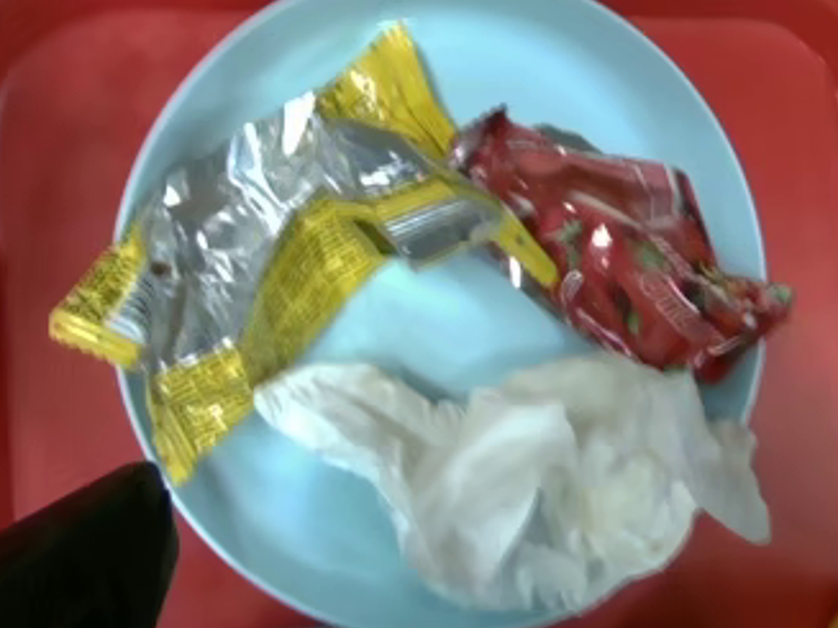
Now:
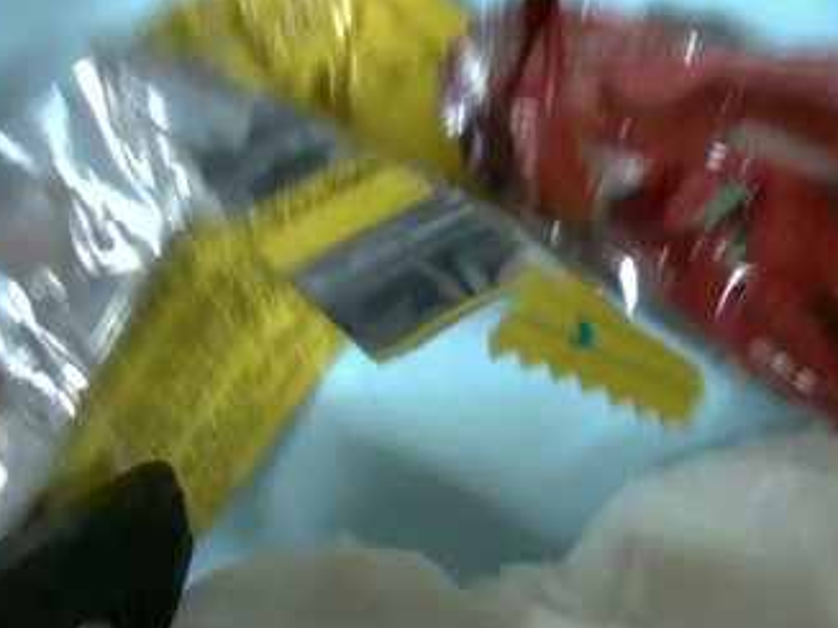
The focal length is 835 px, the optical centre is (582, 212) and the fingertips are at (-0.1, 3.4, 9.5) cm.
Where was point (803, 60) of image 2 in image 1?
[613, 163]
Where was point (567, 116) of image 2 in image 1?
[501, 176]
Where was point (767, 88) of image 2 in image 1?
[596, 174]
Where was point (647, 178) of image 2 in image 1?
[533, 213]
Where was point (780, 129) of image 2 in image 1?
[600, 195]
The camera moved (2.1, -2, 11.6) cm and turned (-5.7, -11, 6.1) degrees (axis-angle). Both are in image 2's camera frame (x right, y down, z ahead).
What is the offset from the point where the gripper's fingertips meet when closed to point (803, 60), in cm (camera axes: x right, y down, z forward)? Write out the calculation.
Same point in image 1: (613, 163)
Lens distortion: small
Corrected for the turn = (613, 163) rotated by (5.7, 11, -6.1) degrees = (768, 65)
Parallax in x = 768 - 803 = -35 px
Pixels from centre = 768 - 582 = 186 px
Depth = (focal length * move right - pixels from centre * move ahead) / parallax = (835 * 2.1 - 186 * 11.6) / (-35) = (1753.5 - 2157.6) / (-35) = -404.1 / (-35) = 11.5 cm
Right of the camera = (x - centre x) * depth / focal length = (803 - 582) * 11.5 / 835 = 3.0 cm
Down from the camera = (y - centre y) * depth / focal length = (60 - 212) * 11.5 / 835 = -2.1 cm
From the fingertips = (right, down, depth) - fingertips = (3.0, -2.1, 11.5) - (-0.1, 3.4, 9.5) = (3.1, -5.5, 2.0) cm
Between the fingers? no
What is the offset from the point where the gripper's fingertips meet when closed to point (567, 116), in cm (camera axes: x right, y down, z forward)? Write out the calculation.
Same point in image 1: (501, 176)
Lens distortion: small
Corrected for the turn = (501, 176) rotated by (5.7, 11, -6.1) degrees = (654, 92)
Parallax in x = 654 - 567 = 87 px
Pixels from centre = 654 - 582 = 72 px
Depth = (focal length * move right - pixels from centre * move ahead) / parallax = (835 * 2.1 - 72 * 11.6) / 87 = (1753.5 - 835.2) / 87 = 918.3 / 87 = 10.6 cm
Right of the camera = (x - centre x) * depth / focal length = (567 - 582) * 10.6 / 835 = -0.2 cm
Down from the camera = (y - centre y) * depth / focal length = (116 - 212) * 10.6 / 835 = -1.2 cm
From the fingertips = (right, down, depth) - fingertips = (-0.2, -1.2, 10.6) - (-0.1, 3.4, 9.5) = (-0.1, -4.6, 1.1) cm
Between the fingers? no
